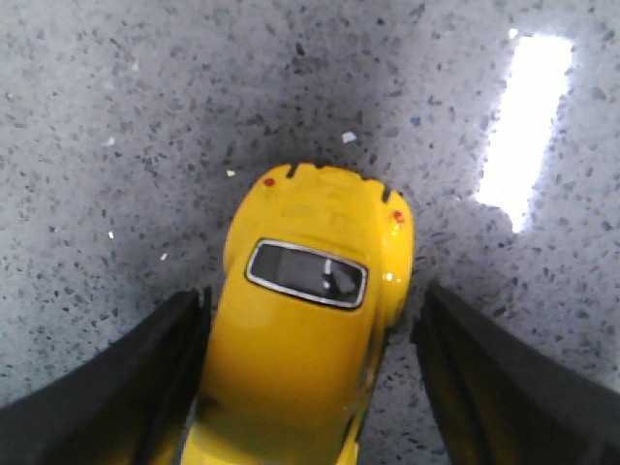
Tell me the distance from the viewpoint to point column 87, row 169. Answer in m. Leave out the unit.
Answer:
0.144
I'd like to know which is nearer the camera: point column 517, row 157 or point column 347, row 345.
Answer:
point column 347, row 345
Point column 63, row 407 — depth? Answer in m. Leave out the unit.
Answer:
0.067
Quick one: depth of point column 375, row 204? Answer in m. Leave out the unit.
Answer:
0.112
Out of point column 72, row 110 and point column 235, row 232, which one is the farther away?
Answer:
point column 72, row 110
Point column 235, row 232 from point column 347, row 345, distance? Answer in m. Leave out the unit.
Answer:
0.039
Using depth, how far is point column 517, row 157 from point column 63, row 407? Answer in m. Leave out the unit.
Answer:
0.108
